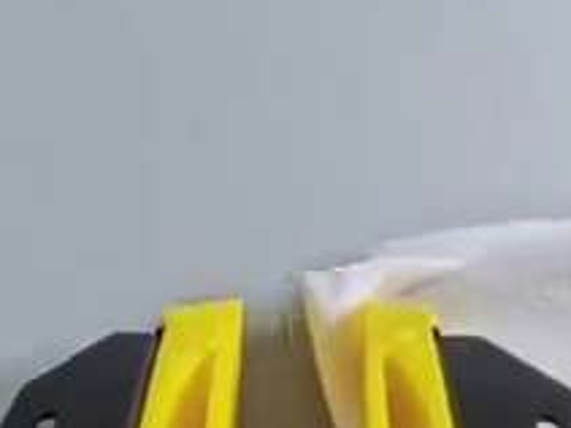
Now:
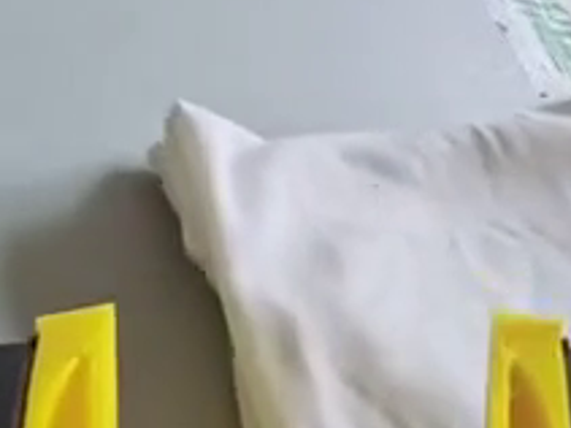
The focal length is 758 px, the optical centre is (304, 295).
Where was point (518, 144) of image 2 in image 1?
out of view
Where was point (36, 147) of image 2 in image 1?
[213, 260]
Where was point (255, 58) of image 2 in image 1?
[494, 90]
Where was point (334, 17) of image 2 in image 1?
out of view
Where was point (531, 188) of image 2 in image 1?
out of view
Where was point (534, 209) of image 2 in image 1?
out of view
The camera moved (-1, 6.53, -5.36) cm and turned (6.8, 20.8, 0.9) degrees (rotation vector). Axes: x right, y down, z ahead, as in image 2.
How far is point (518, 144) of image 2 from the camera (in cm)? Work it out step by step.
Same point in image 1: out of view, so can't triangulate
Depth ≈ 30.7 cm
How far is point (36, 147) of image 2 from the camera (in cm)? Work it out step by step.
Same point in image 1: (213, 260)
Lens distortion: too large to triangulate
Depth ≈ 24.4 cm
